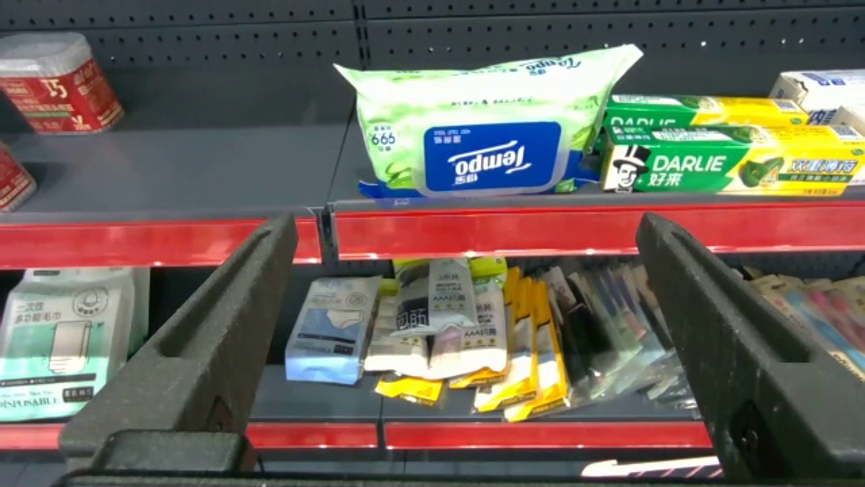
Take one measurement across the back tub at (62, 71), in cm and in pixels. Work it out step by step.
True size ≈ 10.0 cm
Edges: (62, 33), (62, 133)
Size in the image = 133 − 33 = 100 px
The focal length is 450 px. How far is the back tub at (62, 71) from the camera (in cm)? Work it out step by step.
Distance from the camera = focal length × true size ÷ size in the image = 450 × 10.0 ÷ 100 = 45.0 cm
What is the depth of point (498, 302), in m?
0.73
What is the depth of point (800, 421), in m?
0.07
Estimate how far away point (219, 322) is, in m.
0.09
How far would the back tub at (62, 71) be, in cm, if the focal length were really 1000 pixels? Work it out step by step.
Distance from the camera = focal length × true size ÷ size in the image = 1000 × 10.0 ÷ 100 = 100.0 cm
